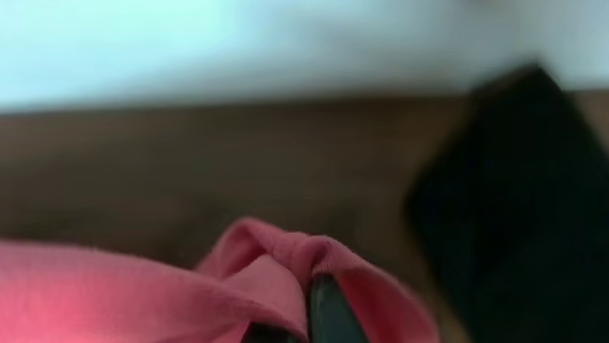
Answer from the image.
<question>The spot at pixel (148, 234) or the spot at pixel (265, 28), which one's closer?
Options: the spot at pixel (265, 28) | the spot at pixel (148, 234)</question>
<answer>the spot at pixel (265, 28)</answer>
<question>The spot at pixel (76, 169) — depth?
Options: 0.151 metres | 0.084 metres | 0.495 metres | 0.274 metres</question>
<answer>0.274 metres</answer>
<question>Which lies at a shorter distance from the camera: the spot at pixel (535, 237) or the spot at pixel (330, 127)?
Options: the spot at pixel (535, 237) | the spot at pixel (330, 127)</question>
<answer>the spot at pixel (535, 237)</answer>
